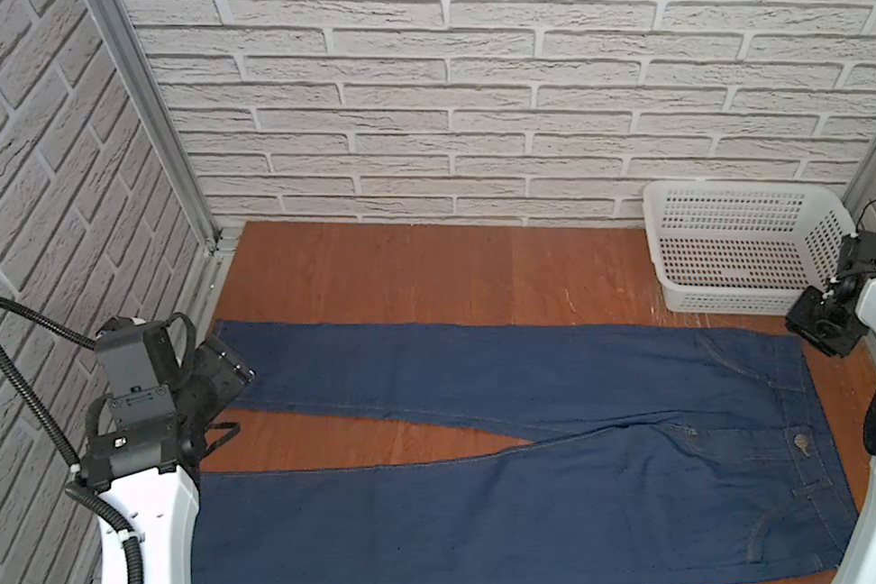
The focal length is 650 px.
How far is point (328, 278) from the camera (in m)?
1.173
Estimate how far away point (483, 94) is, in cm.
106.4
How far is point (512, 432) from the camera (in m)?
0.975
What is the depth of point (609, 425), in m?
0.972
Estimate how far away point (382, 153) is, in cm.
114.4
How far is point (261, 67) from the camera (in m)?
1.019
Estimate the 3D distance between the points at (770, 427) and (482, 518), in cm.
45.2
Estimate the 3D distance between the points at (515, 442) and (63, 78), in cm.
78.3
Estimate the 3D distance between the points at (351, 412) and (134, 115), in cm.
57.8
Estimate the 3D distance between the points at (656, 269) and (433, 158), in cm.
43.4
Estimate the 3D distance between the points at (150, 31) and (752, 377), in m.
1.062
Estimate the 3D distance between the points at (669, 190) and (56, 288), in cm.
97.3
